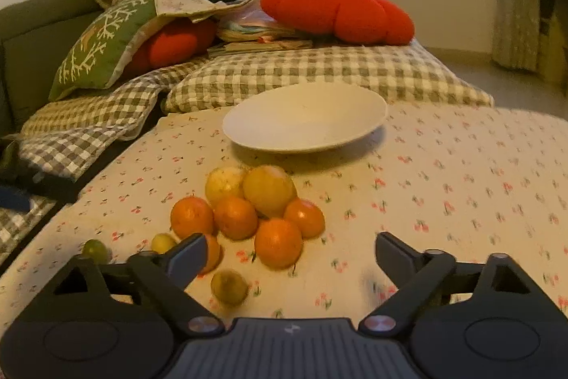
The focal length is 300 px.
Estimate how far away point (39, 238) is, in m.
0.279
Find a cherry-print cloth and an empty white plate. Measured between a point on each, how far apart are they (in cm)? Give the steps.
Cherry-print cloth: at (475, 199), depth ≈ 26.5 cm
Empty white plate: at (306, 125), depth ≈ 41.9 cm
Gap in the image plane ≈ 19.2 cm
Depth gap = 41.9 − 26.5 = 15.4 cm
Total distance = √(gap in the image plane² + depth gap²) = √(19.2² + 15.4²) = 24.6 cm
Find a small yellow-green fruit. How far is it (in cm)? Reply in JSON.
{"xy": [229, 286], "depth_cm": 19.7}
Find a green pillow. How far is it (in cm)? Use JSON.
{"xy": [104, 46], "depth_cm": 52.3}
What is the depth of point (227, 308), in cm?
20.0
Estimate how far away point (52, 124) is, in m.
0.565
